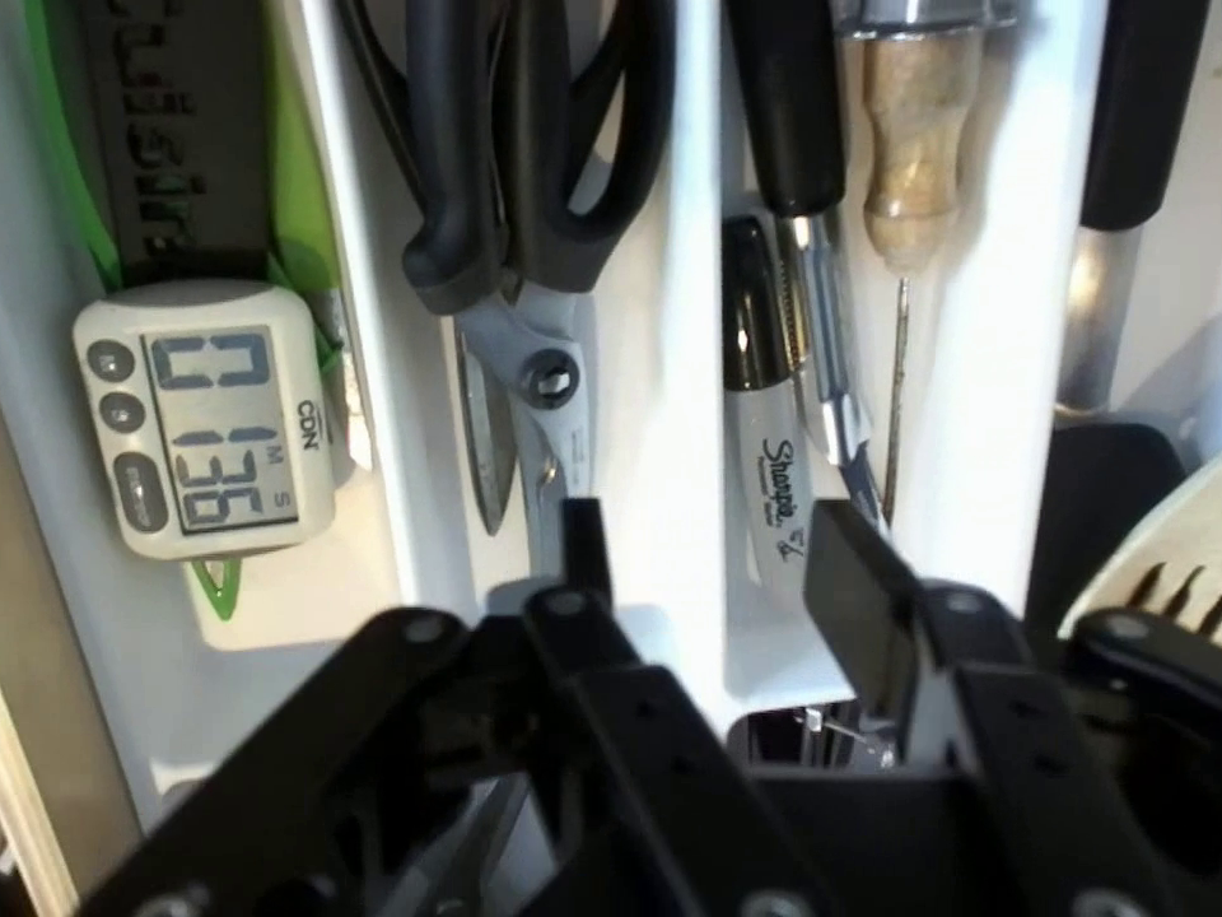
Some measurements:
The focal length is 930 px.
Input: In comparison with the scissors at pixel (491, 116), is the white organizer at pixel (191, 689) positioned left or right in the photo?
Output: left
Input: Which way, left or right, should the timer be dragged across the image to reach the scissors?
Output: right
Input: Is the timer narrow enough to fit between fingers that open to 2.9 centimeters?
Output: no
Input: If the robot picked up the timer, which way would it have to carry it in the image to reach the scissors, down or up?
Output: up
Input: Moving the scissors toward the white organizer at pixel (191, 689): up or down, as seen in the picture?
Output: down
